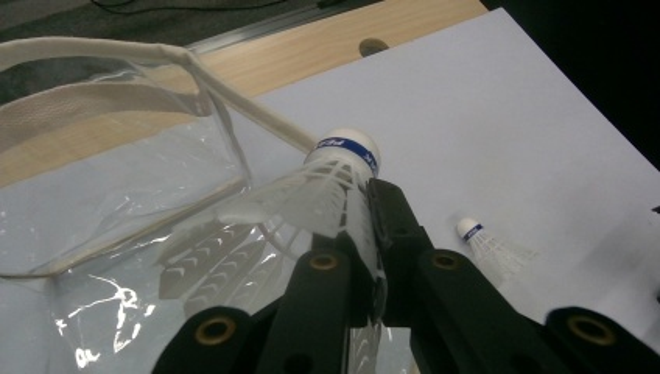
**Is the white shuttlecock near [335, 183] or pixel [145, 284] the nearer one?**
the white shuttlecock near [335, 183]

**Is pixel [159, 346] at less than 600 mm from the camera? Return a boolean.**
true

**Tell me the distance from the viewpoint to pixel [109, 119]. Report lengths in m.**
0.376 m

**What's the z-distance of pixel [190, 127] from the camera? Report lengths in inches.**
15.2 in

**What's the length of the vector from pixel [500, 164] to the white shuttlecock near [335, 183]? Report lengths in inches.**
15.6 in

